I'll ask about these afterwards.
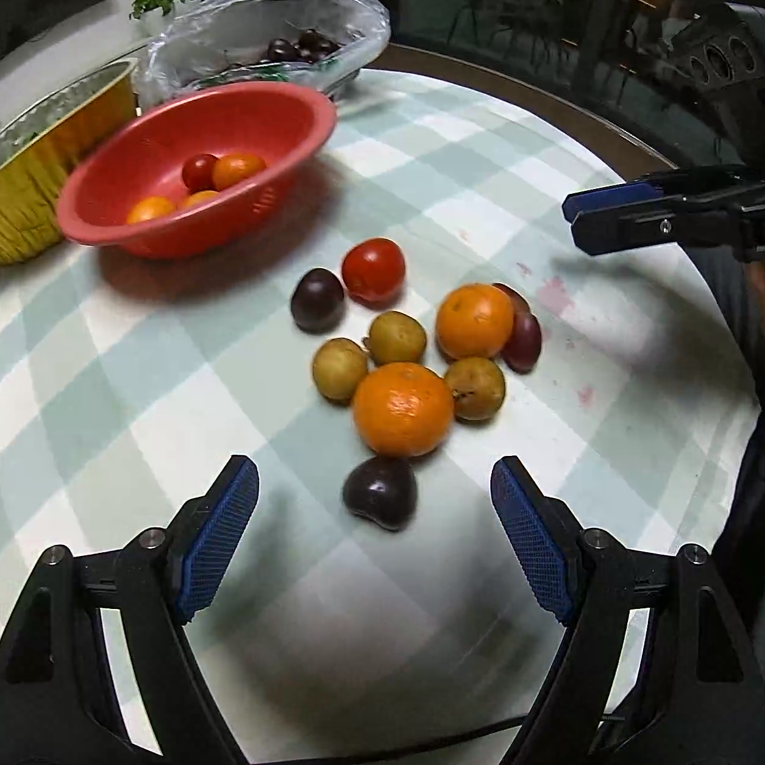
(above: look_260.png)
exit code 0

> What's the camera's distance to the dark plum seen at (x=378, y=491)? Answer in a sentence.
Its depth is about 12.8 centimetres.
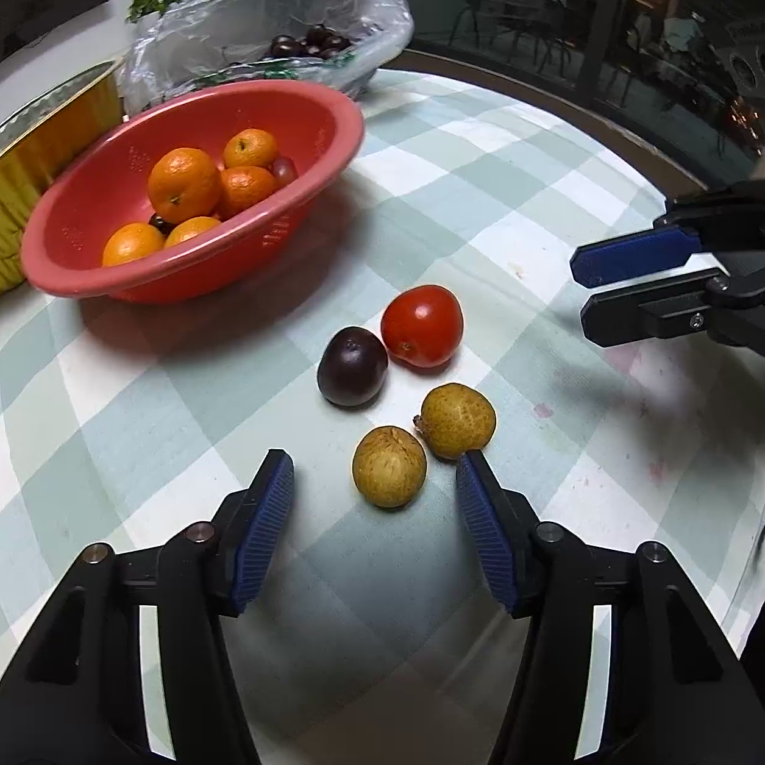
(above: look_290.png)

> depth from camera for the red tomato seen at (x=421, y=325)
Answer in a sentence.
The red tomato seen at (x=421, y=325) sits about 13.6 centimetres away.
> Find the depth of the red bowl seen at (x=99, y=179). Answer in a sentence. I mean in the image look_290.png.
That's 17.6 centimetres.
